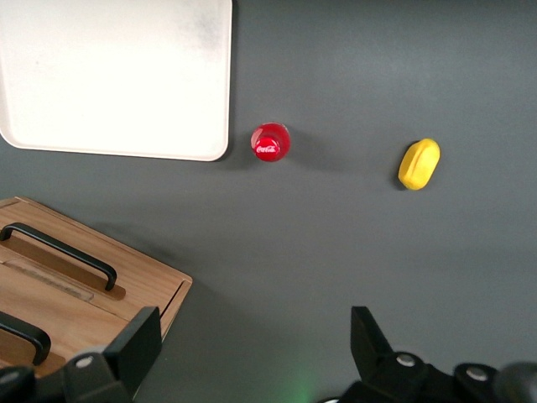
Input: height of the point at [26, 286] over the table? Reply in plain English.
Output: Its height is 185 millimetres.
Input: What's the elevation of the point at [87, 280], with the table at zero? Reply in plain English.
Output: Its height is 132 millimetres.
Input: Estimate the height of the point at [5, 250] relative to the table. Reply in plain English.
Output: Its height is 144 millimetres.
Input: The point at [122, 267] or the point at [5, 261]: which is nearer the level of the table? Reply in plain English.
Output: The point at [122, 267] is lower.
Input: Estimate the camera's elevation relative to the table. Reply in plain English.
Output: The camera is at 535 millimetres.
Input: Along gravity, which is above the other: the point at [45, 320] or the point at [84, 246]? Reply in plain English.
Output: It's the point at [45, 320].
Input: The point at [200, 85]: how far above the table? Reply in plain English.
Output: It's 0 millimetres up.
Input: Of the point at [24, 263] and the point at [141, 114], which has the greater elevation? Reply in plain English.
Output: The point at [24, 263] is higher.
